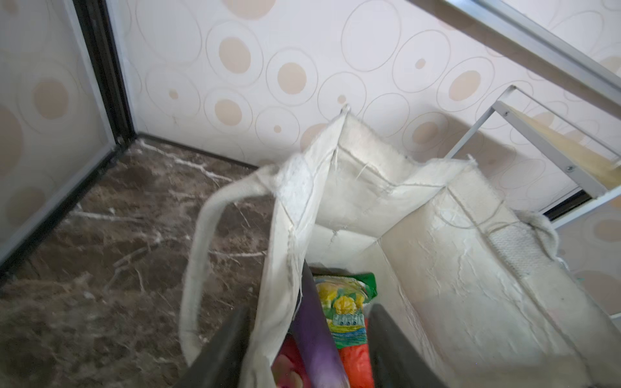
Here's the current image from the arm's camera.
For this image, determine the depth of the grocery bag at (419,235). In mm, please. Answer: 254 mm
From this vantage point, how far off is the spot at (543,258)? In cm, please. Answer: 17.2 cm
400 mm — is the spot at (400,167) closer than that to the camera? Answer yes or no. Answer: yes
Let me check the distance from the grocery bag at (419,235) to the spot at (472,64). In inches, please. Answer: 14.8 in
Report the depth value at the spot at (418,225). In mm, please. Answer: 254 mm
